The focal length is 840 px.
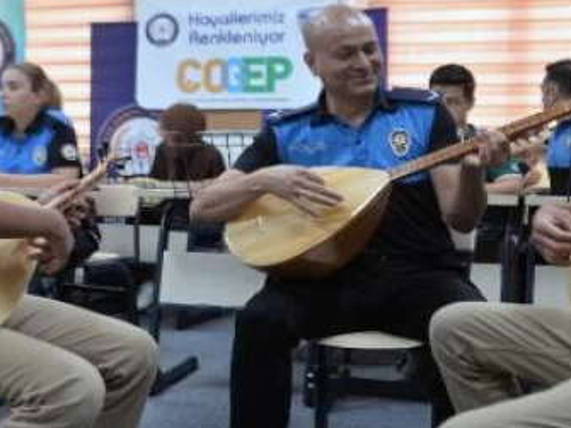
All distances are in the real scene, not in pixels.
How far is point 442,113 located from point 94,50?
396 centimetres

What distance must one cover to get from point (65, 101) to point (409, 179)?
4363 mm

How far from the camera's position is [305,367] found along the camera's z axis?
3.28 m

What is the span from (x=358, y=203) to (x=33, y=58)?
4.68 m

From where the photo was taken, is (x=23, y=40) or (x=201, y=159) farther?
(x=23, y=40)

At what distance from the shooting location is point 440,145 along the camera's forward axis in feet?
6.91

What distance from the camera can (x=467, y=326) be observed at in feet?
5.03

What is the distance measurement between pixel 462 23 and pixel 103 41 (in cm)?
233

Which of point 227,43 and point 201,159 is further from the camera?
point 227,43

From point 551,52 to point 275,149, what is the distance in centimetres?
317

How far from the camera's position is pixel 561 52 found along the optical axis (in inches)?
193

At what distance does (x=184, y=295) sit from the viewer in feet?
10.0

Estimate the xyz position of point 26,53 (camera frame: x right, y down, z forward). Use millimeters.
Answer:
(-1775, -1104, 6030)

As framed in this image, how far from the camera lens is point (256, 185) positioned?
2068 millimetres

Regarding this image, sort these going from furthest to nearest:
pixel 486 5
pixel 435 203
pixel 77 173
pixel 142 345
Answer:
1. pixel 486 5
2. pixel 77 173
3. pixel 435 203
4. pixel 142 345

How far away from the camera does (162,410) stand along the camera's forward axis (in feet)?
9.37

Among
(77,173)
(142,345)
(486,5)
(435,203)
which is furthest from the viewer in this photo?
(486,5)

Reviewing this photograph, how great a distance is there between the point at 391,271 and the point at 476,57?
132 inches

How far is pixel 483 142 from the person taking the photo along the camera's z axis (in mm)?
1804

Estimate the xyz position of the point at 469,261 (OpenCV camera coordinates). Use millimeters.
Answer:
(527, 136, 2377)

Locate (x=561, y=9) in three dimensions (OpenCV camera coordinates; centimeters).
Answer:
(163, -121, 489)

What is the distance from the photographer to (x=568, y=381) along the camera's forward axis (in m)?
1.36

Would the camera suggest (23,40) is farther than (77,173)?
Yes
